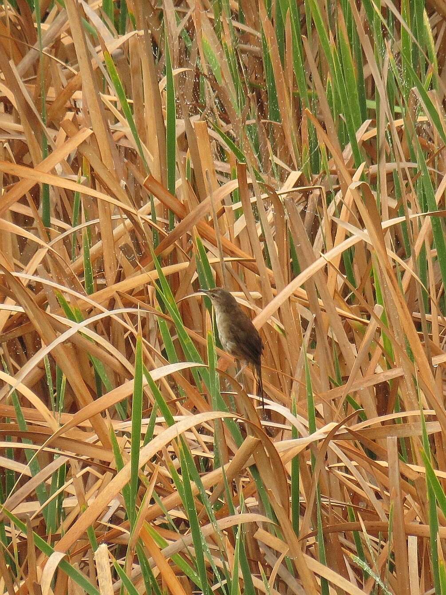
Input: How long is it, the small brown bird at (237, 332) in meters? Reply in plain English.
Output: close to 0.17 metres
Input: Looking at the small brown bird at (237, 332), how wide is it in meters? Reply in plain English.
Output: It's about 0.05 metres across.
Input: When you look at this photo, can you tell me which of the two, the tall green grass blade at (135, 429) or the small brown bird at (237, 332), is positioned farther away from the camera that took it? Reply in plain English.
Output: The small brown bird, by depth.
